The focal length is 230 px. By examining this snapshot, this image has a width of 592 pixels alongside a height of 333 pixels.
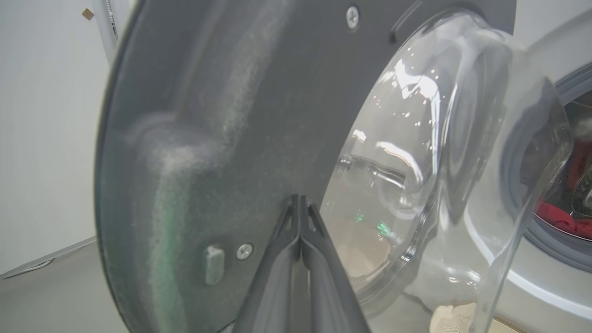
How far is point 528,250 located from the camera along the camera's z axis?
356mm

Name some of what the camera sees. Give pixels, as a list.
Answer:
- glass bowl (416, 162)
- washing machine door (194, 116)

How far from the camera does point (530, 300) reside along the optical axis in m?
0.36
